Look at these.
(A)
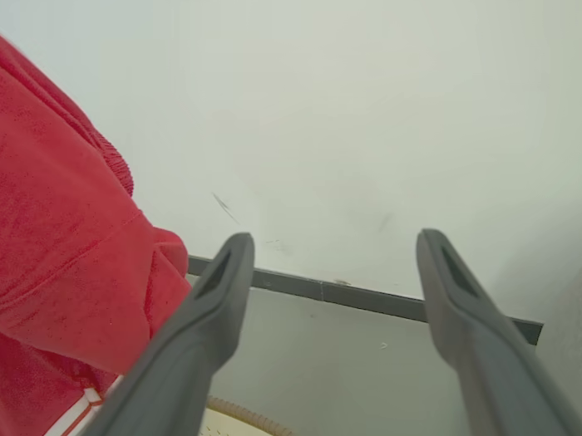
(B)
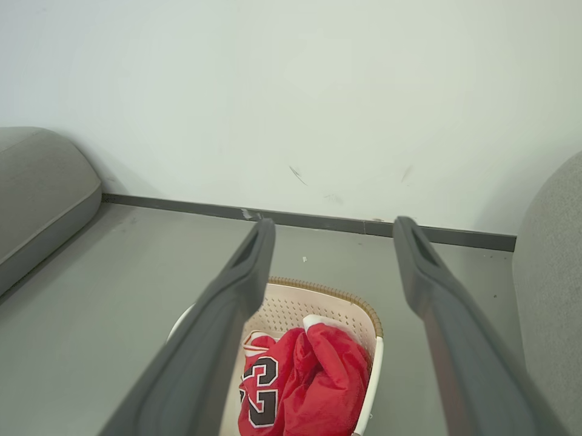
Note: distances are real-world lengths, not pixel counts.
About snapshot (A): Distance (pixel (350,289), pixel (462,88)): 0.339 meters
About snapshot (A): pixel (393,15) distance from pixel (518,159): 0.191 meters
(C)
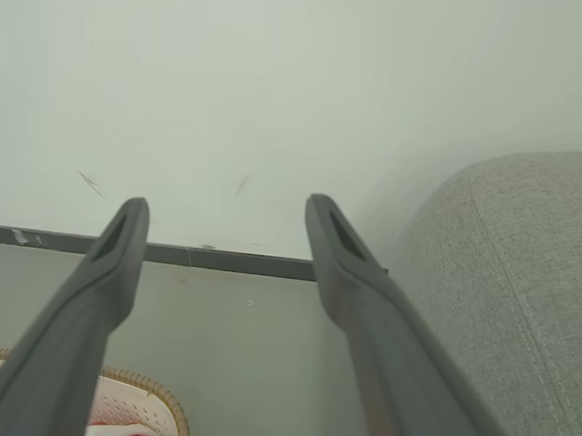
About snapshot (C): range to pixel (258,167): 0.523 meters
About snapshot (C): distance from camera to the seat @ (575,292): 0.234 meters
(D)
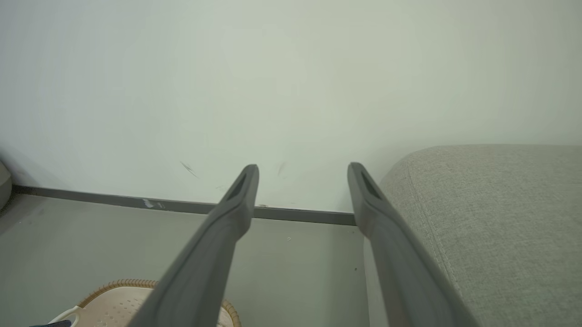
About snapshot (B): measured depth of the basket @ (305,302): 0.487 meters
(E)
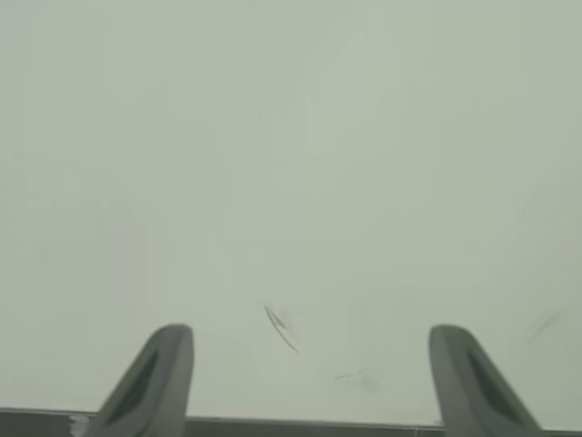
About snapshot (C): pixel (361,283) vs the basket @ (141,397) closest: Pixel (361,283)
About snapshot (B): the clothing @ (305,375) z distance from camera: 0.409 meters
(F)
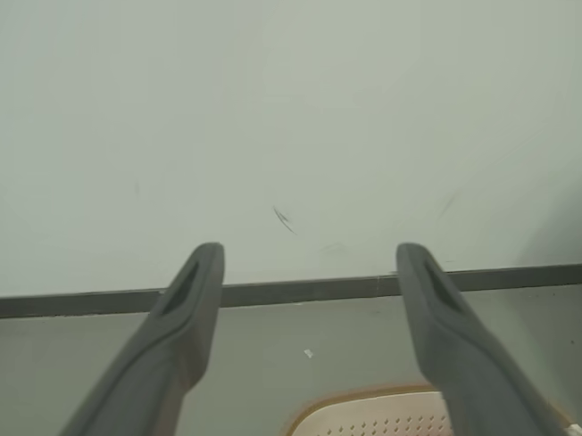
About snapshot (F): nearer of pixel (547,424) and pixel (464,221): Pixel (547,424)
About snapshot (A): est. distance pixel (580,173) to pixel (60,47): 0.646 meters
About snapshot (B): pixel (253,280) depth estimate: 0.085 meters
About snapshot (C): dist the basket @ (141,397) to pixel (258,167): 0.303 meters
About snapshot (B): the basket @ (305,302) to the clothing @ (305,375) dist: 0.110 meters
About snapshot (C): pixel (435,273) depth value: 0.325 meters
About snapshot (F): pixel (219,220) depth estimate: 0.648 meters
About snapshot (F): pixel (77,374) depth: 0.632 meters
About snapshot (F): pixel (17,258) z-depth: 0.679 meters
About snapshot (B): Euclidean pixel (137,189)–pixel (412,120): 0.893 meters
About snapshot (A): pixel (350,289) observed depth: 0.623 meters
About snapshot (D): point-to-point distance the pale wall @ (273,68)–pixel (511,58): 0.355 meters
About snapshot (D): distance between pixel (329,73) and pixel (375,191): 0.329 meters
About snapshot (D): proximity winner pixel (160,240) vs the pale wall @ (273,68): The pale wall @ (273,68)
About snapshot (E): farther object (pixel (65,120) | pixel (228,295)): Pixel (228,295)
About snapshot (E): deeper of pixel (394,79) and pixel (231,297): Pixel (231,297)
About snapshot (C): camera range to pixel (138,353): 0.543 meters
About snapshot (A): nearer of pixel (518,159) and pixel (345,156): Pixel (518,159)
